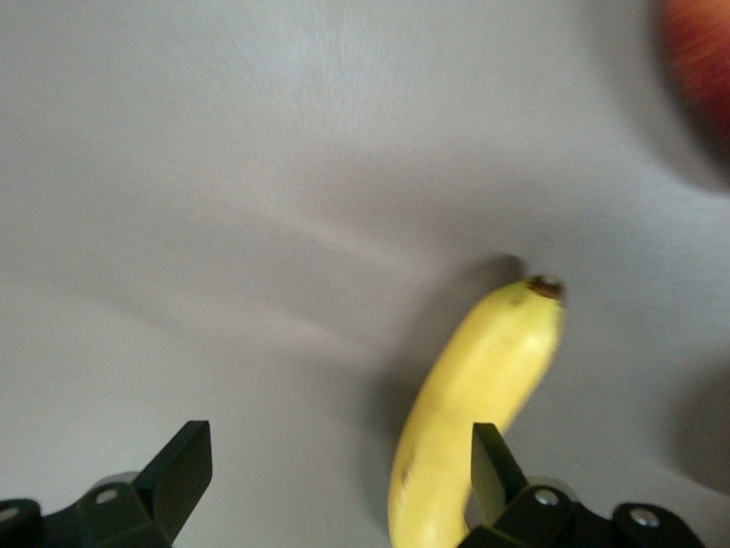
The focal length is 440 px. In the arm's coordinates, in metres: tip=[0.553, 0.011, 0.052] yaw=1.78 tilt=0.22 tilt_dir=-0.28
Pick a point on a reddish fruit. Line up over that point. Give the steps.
Reddish fruit: pixel (702, 58)
Spot straight below the gripper: (361, 366)
Offset right in the picture ≈ 0.116 m
Offset up in the picture ≈ 0.131 m
Picture right, in the arm's axes = (cos(yaw), sin(yaw)) = (cos(1.78), sin(1.78)) = (-0.208, 0.978)
Picture up, in the arm's axes = (-sin(yaw), cos(yaw)) = (-0.978, -0.208)
Move = offset right × picture right + offset up × picture up = 0.116 × (-0.208, 0.978) + 0.131 × (-0.978, -0.208) = (-0.152, 0.086) m
Goal = tip + move = (0.553, 0.011) + (-0.152, 0.086) = (0.401, 0.097) m
Length of the move = √((-0.152)² + 0.086²) = 0.175 m
Lined up to begin with (within 0.02 m)? 0.175 ≥ 0.02, so no
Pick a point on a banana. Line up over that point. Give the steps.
Banana: pixel (473, 412)
Spot straight below the gripper: (361, 366)
Offset right in the picture ≈ 0.051 m
Offset up in the picture ≈ 0.000 m
Picture right, in the arm's axes = (cos(yaw), sin(yaw)) = (cos(1.78), sin(1.78)) = (-0.208, 0.978)
Picture up, in the arm's axes = (-sin(yaw), cos(yaw)) = (-0.978, -0.208)
Move = offset right × picture right + offset up × picture up = 0.051 × (-0.208, 0.978) + 0.000 × (-0.978, -0.208) = (-0.011, 0.050) m
Goal = tip + move = (0.553, 0.011) + (-0.011, 0.050) = (0.542, 0.061) m
Length of the move = √((-0.011)² + 0.050²) = 0.051 m
Lined up to begin with (within 0.02 m)? 0.051 ≥ 0.02, so no
